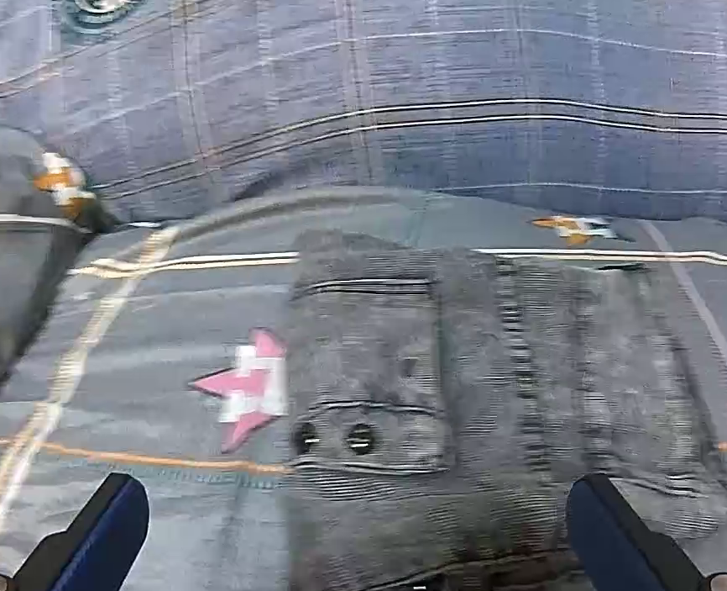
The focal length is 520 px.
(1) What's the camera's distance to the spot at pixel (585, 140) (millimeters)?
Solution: ~475 mm
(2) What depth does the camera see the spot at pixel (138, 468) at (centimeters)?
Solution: ~26.9 cm
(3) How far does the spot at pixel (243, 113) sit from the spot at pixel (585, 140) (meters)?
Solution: ~0.341 m
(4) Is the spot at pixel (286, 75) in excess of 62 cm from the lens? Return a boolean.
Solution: false
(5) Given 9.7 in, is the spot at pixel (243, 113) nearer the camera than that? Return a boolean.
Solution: false
